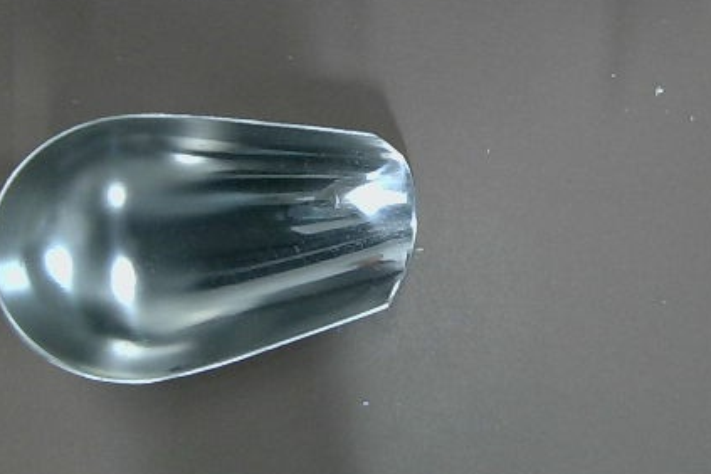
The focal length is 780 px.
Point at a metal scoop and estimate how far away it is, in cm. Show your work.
Location: (199, 249)
Opposite edges: (164, 115), (164, 380)
Apparent span = 380 − 115 = 265 px
Physical span ≈ 9.8 cm
Distance from the camera = focal length × physical span / apparent span = 780 × 9.8 / 265 = 28.8 cm
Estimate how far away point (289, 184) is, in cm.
29.2
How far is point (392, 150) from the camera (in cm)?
29.8
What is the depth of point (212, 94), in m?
0.303
